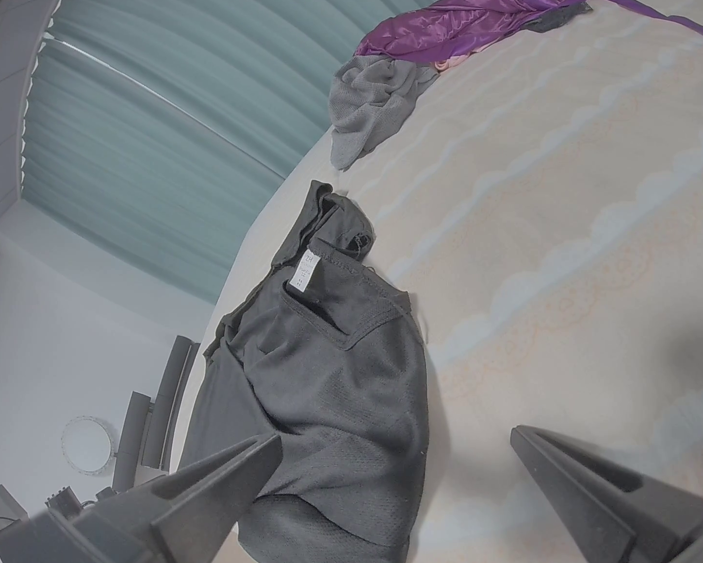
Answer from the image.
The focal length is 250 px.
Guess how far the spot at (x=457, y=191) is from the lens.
0.166 m
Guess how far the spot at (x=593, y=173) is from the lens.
0.088 m
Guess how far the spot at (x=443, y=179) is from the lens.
0.186 m
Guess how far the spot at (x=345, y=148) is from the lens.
0.395 m
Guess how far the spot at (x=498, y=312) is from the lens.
0.100 m
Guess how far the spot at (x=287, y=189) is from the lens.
0.989 m
